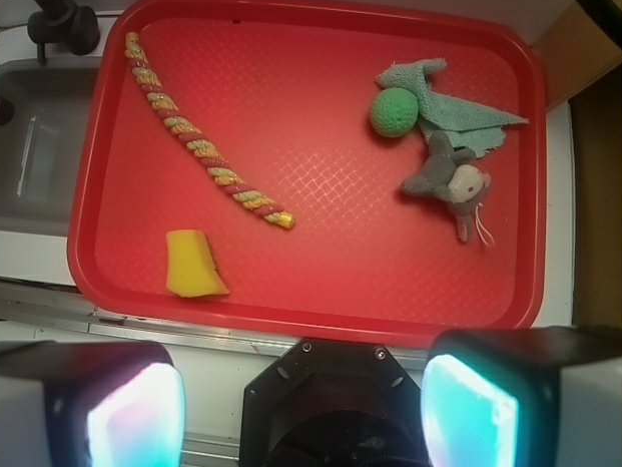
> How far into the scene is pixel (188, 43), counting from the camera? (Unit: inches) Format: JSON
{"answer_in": 11.9}
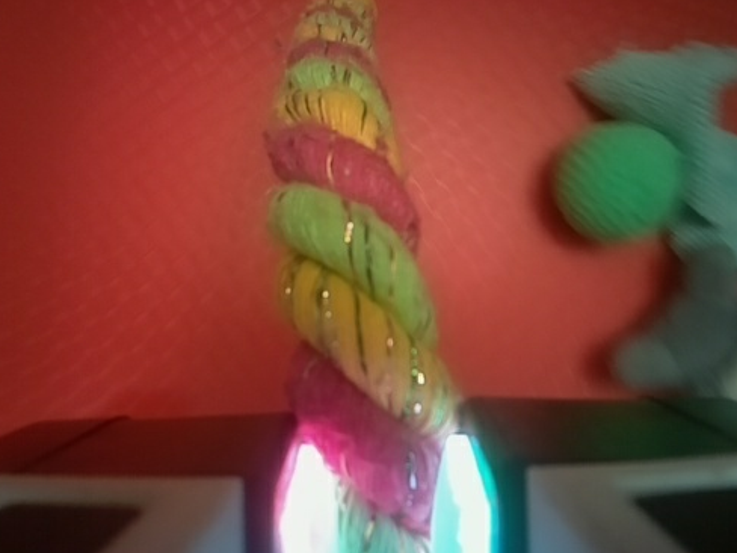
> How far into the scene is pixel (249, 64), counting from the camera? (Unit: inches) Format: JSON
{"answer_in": 7.0}
